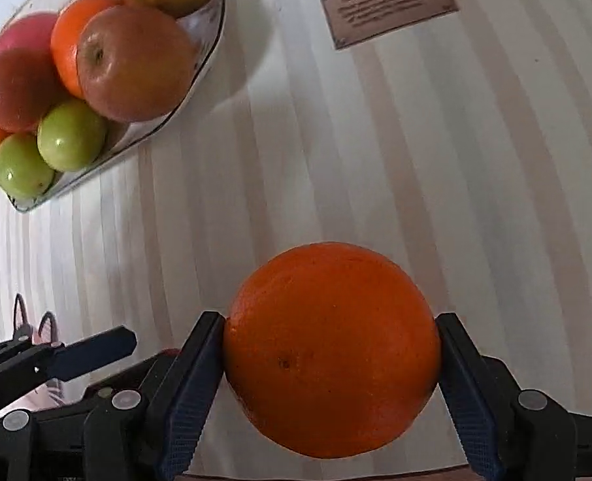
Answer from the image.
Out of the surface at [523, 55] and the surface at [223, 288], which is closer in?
surface at [523, 55]
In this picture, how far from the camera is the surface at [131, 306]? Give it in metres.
0.253
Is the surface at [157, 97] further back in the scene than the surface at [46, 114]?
no
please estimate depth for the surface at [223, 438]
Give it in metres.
0.214
